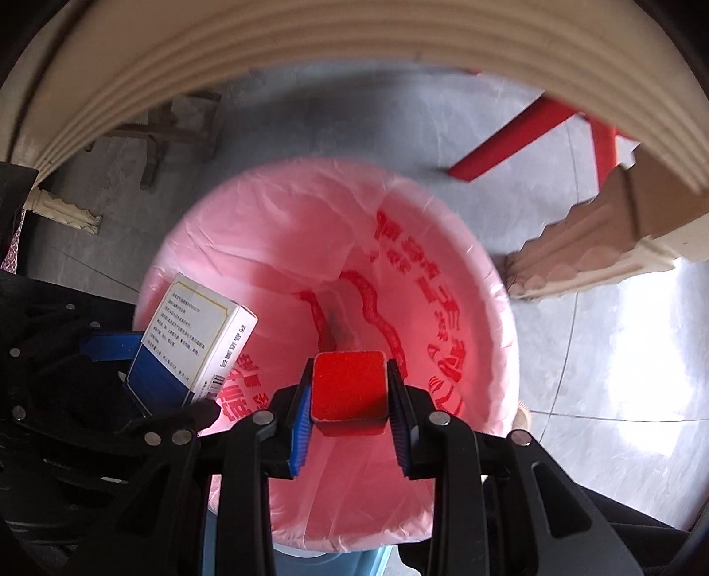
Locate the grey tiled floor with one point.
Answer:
[598,355]

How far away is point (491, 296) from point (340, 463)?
193 mm

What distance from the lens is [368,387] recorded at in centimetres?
9.8

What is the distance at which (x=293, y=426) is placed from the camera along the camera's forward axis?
76 mm

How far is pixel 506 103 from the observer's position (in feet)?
1.333

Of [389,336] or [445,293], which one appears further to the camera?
[389,336]

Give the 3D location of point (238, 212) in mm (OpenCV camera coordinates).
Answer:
(-81, -62, 177)

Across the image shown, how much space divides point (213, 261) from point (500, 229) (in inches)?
16.00

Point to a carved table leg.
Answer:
[590,248]

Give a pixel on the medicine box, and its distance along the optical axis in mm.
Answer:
[195,337], 121 mm

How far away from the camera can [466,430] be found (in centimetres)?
7.0

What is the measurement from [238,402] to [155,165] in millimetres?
709

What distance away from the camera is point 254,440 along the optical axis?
0.067 m

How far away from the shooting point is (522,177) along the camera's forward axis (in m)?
0.385

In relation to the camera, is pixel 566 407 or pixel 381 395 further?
pixel 566 407

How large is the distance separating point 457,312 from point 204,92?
0.867m

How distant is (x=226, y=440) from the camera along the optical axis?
71 mm

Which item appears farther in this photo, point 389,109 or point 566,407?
point 389,109

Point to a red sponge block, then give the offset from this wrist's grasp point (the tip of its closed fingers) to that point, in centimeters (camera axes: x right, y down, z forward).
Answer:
(348, 390), offset (-0.2, -0.2, -3.1)

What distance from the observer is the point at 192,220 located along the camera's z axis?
16.2 cm

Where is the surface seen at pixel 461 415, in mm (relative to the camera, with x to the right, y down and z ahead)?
(67, 71, 146)
